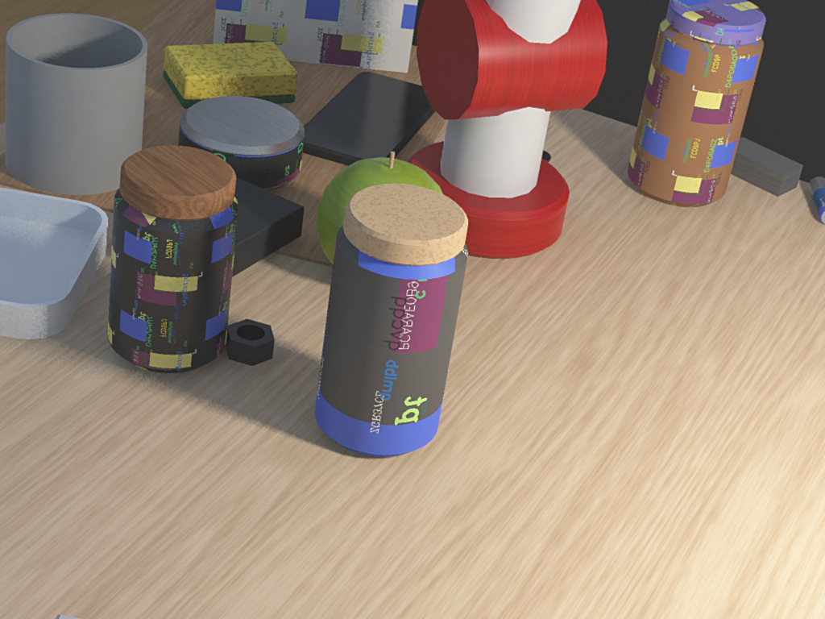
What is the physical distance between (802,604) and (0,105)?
2492 millimetres

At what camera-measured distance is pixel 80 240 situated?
1.064 metres

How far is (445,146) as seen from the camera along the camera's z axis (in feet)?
3.691

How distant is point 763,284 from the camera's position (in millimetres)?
1139

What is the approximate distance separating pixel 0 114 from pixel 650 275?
2.168 meters

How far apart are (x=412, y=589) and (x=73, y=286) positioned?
0.953 ft

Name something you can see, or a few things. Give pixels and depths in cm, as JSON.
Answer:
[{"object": "phone", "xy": [367, 119], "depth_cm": 124.9}, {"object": "can", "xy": [247, 138], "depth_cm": 113.8}]

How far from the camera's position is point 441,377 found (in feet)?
2.970

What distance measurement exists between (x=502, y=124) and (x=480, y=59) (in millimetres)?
61

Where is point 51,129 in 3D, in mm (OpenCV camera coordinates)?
(-231, -115, 1088)

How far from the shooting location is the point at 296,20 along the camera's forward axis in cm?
132.0

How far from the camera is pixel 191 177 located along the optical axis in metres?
0.917

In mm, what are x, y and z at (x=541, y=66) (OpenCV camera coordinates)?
(80, -152, 1063)

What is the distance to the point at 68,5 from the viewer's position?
3.535 meters

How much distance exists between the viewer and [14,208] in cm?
107.2

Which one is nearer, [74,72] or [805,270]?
[74,72]

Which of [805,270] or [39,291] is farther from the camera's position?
[805,270]

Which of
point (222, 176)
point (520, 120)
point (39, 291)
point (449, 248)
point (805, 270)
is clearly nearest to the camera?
point (449, 248)
